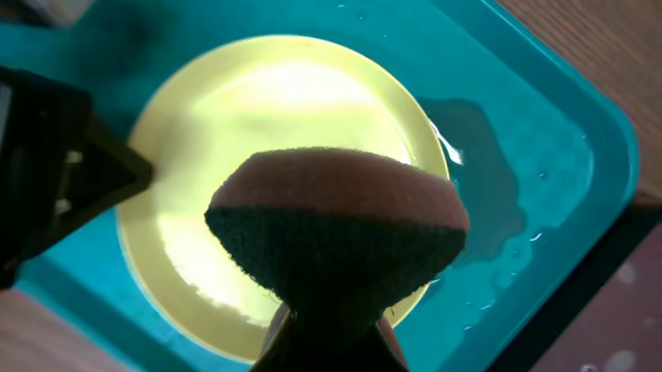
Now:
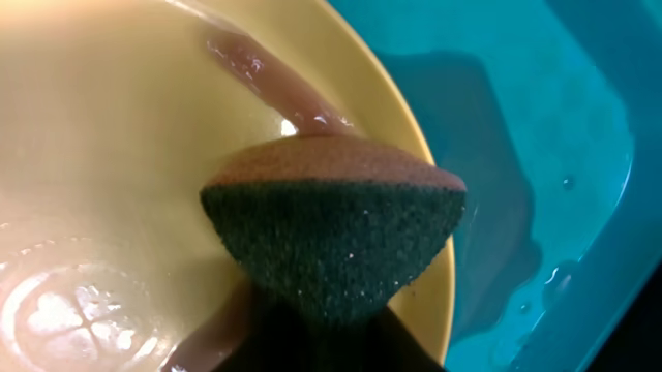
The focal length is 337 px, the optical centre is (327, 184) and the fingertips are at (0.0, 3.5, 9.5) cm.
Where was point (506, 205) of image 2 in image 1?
[499, 184]
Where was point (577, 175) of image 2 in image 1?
[550, 170]
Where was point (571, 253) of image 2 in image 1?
[549, 221]
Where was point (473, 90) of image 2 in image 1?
[476, 119]
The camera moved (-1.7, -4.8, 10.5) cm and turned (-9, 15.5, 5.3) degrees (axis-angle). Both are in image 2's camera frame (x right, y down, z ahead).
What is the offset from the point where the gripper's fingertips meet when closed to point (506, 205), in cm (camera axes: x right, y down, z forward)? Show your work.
Same point in image 1: (499, 184)
Lens distortion: small
Corrected for the turn = (499, 184) rotated by (9, -15.5, -5.3) degrees = (394, 122)
Parallax in x = 394 − 506 = -112 px
Pixels from centre = 394 − 327 = 67 px
Depth = (focal length × move right − pixels from centre × move ahead) / parallax = (337 × (-1.7) − 67 × 10.5) / (-112) = (-572.9 − 703.5) / (-112) = -1276.4 / (-112) = 11.4 cm
Right of the camera = (x − centre x) × depth / focal length = (506 − 327) × 11.4 / 337 = 6.1 cm
Down from the camera = (y − centre y) × depth / focal length = (205 − 184) × 11.4 / 337 = 0.7 cm
From the fingertips = (right, down, depth) − fingertips = (6.1, 0.7, 11.4) − (0.0, 3.5, 9.5) = (6.1, -2.8, 1.9) cm
Is that point where the fingertips would close? no
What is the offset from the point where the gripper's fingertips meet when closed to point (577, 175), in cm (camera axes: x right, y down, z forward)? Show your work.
Same point in image 1: (550, 170)
Lens distortion: small
Corrected for the turn = (550, 170) rotated by (9, -15.5, -5.3) degrees = (435, 106)
Parallax in x = 435 − 577 = -142 px
Pixels from centre = 435 − 327 = 108 px
Depth = (focal length × move right − pixels from centre × move ahead) / parallax = (337 × (-1.7) − 108 × 10.5) / (-142) = (-572.9 − 1134) / (-142) = -1706.9 / (-142) = 12.0 cm
Right of the camera = (x − centre x) × depth / focal length = (577 − 327) × 12.0 / 337 = 8.9 cm
Down from the camera = (y − centre y) × depth / focal length = (175 − 184) × 12.0 / 337 = -0.3 cm
From the fingertips = (right, down, depth) − fingertips = (8.9, -0.3, 12.0) − (0.0, 3.5, 9.5) = (8.9, -3.8, 2.5) cm
Is that point where the fingertips would close? no
